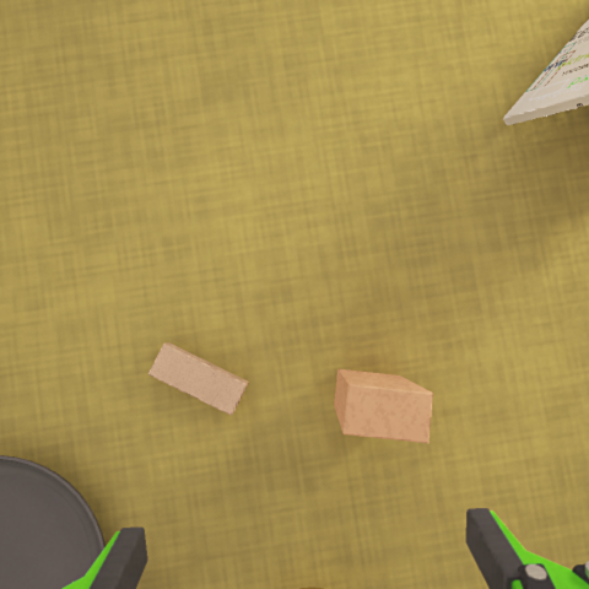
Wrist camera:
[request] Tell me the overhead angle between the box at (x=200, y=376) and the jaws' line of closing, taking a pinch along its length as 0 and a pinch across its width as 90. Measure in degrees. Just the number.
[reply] 28
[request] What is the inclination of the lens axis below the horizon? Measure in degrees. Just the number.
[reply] 85
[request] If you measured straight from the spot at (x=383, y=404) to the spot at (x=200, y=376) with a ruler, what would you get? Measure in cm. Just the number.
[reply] 12.2
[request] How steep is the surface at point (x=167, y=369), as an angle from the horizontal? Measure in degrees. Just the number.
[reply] 0
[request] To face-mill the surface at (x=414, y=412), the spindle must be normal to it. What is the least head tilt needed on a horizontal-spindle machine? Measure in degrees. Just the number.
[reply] 90
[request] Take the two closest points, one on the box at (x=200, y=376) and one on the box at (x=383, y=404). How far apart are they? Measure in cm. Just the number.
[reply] 5.5
